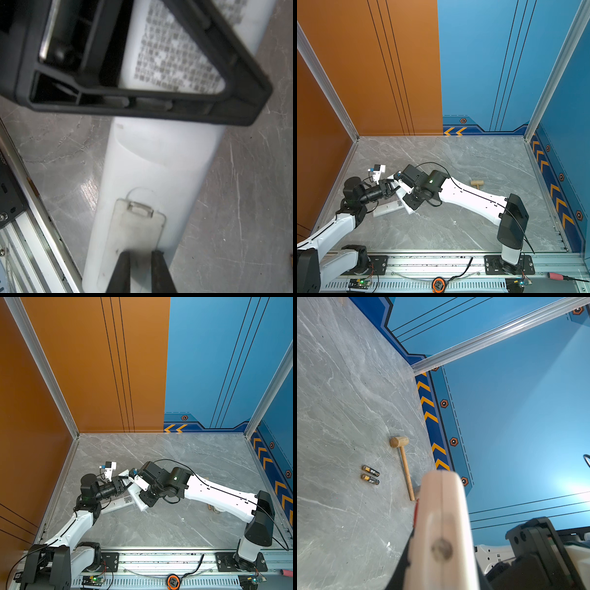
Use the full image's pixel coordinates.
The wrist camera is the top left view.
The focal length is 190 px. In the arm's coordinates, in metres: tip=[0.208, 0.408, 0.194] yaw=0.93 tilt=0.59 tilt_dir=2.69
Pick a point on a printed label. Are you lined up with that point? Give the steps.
Printed label: at (172, 48)
Spot straight below the gripper: (142, 261)
Gap right in the picture ≈ 0.016 m
Gap up in the picture ≈ 0.083 m
Picture right, in the arm's axes = (cos(yaw), sin(yaw)) = (cos(0.93), sin(0.93)) = (0.598, 0.802)
Picture up, in the arm's axes = (-sin(yaw), cos(yaw)) = (-0.802, 0.598)
Move = gap right × picture right + gap up × picture up = 0.016 × (0.598, 0.802) + 0.083 × (-0.802, 0.598) = (-0.057, 0.062) m
Target = tip + move = (0.208, 0.408) + (-0.057, 0.062) = (0.151, 0.470) m
Distance to move = √((-0.057)² + 0.062²) = 0.084 m
Lined up (within 0.02 m)? 0.084 ≥ 0.02, so no
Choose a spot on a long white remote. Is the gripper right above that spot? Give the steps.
Long white remote: at (161, 164)
Spot straight below the gripper: (142, 261)
Gap right in the picture ≈ 0.011 m
Gap up in the picture ≈ 0.044 m
Picture right, in the arm's axes = (cos(yaw), sin(yaw)) = (cos(0.93), sin(0.93)) = (0.598, 0.802)
Picture up, in the arm's axes = (-sin(yaw), cos(yaw)) = (-0.802, 0.598)
Move = gap right × picture right + gap up × picture up = 0.011 × (0.598, 0.802) + 0.044 × (-0.802, 0.598) = (-0.029, 0.035) m
Target = tip + move = (0.208, 0.408) + (-0.029, 0.035) = (0.179, 0.443) m
Distance to move = √((-0.029)² + 0.035²) = 0.045 m
Lined up (within 0.02 m)? 0.045 ≥ 0.02, so no
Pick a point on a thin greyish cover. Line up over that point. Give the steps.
Thin greyish cover: at (134, 232)
Spot straight below the gripper: (142, 261)
Gap right in the picture ≈ -0.003 m
Gap up in the picture ≈ 0.014 m
Picture right, in the arm's axes = (cos(yaw), sin(yaw)) = (cos(0.93), sin(0.93)) = (0.598, 0.802)
Picture up, in the arm's axes = (-sin(yaw), cos(yaw)) = (-0.802, 0.598)
Move = gap right × picture right + gap up × picture up = -0.003 × (0.598, 0.802) + 0.014 × (-0.802, 0.598) = (-0.013, 0.006) m
Target = tip + move = (0.208, 0.408) + (-0.013, 0.006) = (0.195, 0.414) m
Distance to move = √((-0.013)² + 0.006²) = 0.014 m
Already lined up (within 0.02 m)? 0.014 < 0.02, so yes
